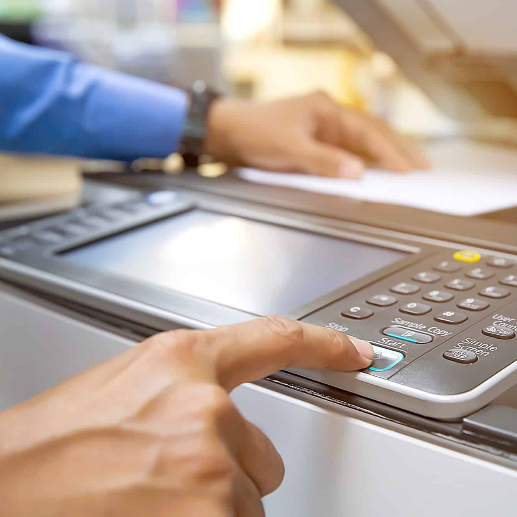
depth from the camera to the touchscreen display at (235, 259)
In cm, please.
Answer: About 54.7cm.
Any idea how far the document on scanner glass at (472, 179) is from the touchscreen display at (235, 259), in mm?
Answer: About 213mm.
